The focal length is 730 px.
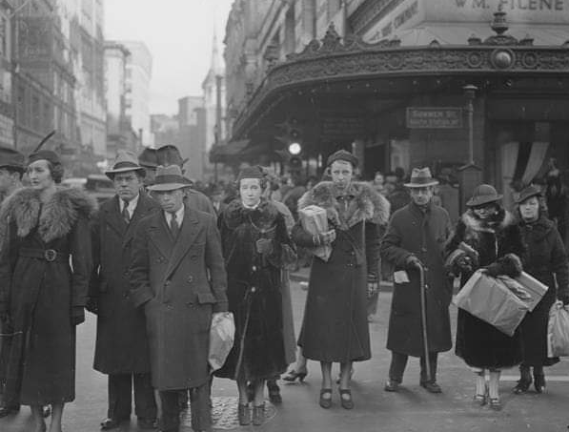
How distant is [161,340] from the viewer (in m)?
4.93

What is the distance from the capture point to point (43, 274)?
194 inches

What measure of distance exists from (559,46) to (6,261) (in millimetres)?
12101

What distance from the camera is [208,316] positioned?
16.6ft

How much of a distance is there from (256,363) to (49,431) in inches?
60.0

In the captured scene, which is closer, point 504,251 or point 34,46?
point 504,251

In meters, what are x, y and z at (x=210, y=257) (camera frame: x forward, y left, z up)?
(5.12, 0.52, -0.29)

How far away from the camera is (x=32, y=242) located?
4.99 metres

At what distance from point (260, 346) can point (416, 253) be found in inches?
70.9

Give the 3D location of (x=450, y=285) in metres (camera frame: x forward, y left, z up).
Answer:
(6.55, -1.49, -0.63)

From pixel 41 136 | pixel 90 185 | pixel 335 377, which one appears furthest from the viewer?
pixel 41 136

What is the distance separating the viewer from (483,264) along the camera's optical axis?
5.90 m

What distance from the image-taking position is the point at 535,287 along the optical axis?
5764 mm

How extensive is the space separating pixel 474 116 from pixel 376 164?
5.28 metres

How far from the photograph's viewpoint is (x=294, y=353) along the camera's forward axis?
6059 mm

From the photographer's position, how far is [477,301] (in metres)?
5.74

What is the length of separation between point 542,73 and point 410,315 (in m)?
9.26

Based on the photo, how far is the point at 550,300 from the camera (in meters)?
6.43

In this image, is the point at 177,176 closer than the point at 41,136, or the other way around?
the point at 177,176

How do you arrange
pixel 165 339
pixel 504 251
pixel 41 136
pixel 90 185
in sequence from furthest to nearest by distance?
pixel 41 136, pixel 90 185, pixel 504 251, pixel 165 339

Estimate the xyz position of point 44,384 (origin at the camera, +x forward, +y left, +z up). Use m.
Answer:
(4.89, 1.61, -1.13)

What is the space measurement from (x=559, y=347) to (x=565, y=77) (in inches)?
381

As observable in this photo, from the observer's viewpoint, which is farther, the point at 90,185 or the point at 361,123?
the point at 90,185
